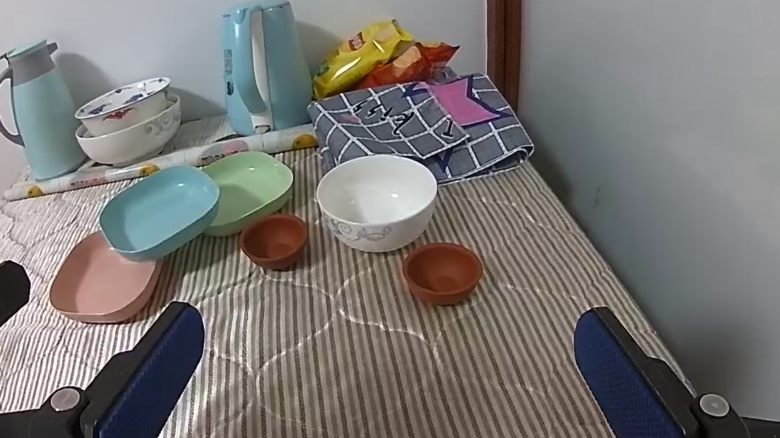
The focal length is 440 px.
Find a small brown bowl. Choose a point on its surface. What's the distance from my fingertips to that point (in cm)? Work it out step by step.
Where the fingertips would meet: at (393, 304), depth ≈ 12.9 cm
Small brown bowl: at (441, 274), depth ≈ 40.7 cm
Forward = object depth - fingertip depth = 40.7 - 12.9 = 27.8 cm
Right of the fingertips ≈ 4.7 cm
Down from the fingertips ≈ 4.9 cm
Total distance = sqrt(forward^2 + right^2 + down^2) = sqrt(27.8^2 + 4.7^2 + 4.9^2) = 28.6 cm
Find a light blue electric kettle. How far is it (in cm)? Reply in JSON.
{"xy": [266, 70], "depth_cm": 60.5}
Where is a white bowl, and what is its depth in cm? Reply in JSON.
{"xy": [377, 202], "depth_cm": 48.2}
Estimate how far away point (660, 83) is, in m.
0.426
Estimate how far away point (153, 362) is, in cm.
7.9
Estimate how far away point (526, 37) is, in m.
0.737
